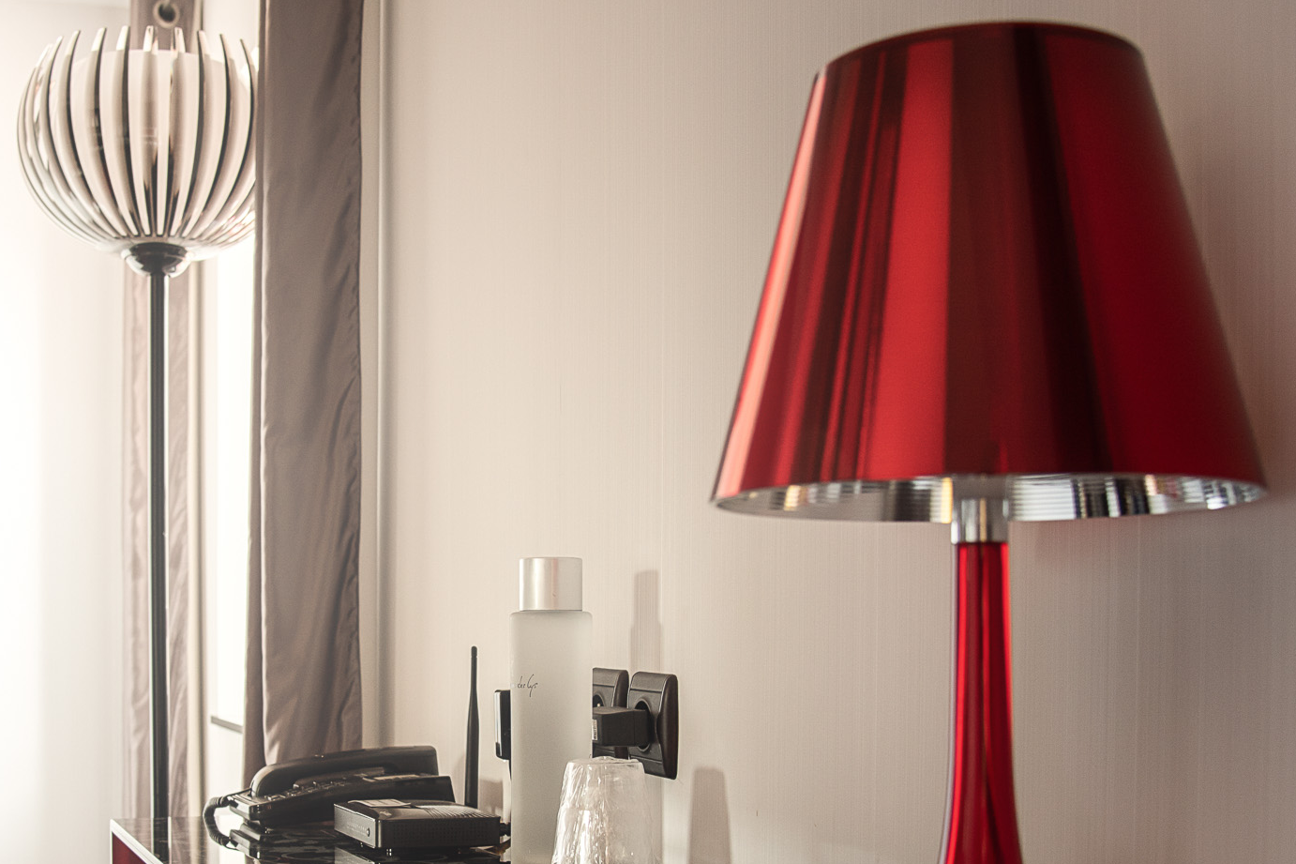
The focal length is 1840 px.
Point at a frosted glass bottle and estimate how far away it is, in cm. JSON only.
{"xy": [546, 704], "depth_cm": 134.0}
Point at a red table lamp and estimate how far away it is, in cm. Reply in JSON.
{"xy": [983, 419], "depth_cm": 70.0}
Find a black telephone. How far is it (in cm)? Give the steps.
Position in the image: (329, 786)
Endpoints: (202, 814), (440, 765)
Span in pixels = √((440 − 202)² + (814 − 765)²) = 243 px
Actual span ≈ 20.8 cm
Distance = focal length × actual span / span in pixels = 1840 × 20.8 / 243 = 157.5 cm
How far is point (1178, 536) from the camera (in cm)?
85.7
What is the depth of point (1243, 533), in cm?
82.4
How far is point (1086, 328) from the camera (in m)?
0.70
